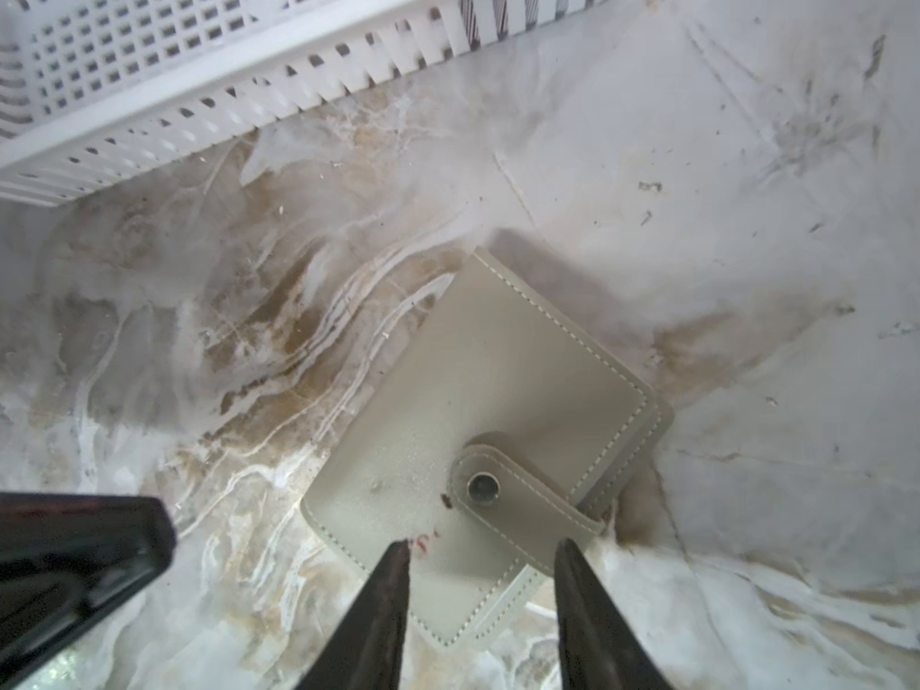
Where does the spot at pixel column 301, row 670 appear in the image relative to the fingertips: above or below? Below.
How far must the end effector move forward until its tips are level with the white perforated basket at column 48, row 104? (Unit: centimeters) 12.6 cm.
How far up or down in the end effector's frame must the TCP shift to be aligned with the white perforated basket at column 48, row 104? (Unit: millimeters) 99 mm up.
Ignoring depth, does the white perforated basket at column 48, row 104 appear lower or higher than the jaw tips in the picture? Higher.
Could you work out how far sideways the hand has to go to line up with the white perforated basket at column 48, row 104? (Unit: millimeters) 188 mm to the left.
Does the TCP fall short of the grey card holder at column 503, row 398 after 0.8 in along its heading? Yes.
